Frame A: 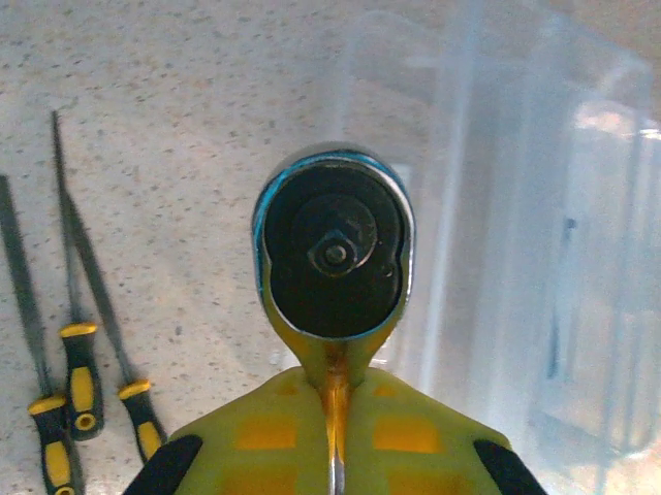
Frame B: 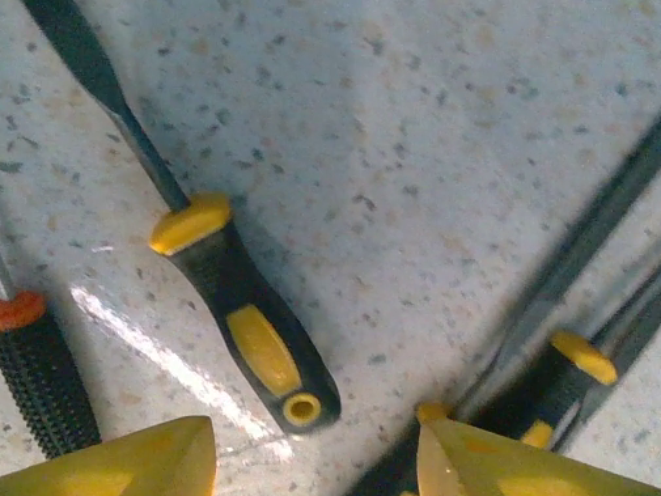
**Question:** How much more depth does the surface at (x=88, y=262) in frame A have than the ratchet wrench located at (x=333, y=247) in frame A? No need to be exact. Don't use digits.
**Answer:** Fourteen centimetres.

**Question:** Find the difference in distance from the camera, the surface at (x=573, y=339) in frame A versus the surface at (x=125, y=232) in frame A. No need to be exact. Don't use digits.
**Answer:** Seventeen centimetres.

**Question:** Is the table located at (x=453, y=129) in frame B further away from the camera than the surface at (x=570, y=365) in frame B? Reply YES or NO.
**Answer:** NO.

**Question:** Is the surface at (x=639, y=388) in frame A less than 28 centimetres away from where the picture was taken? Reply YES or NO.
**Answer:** NO.

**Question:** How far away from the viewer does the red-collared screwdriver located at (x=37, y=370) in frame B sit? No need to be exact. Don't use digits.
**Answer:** Ten centimetres.

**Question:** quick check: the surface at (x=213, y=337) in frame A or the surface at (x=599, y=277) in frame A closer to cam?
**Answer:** The surface at (x=213, y=337) in frame A.

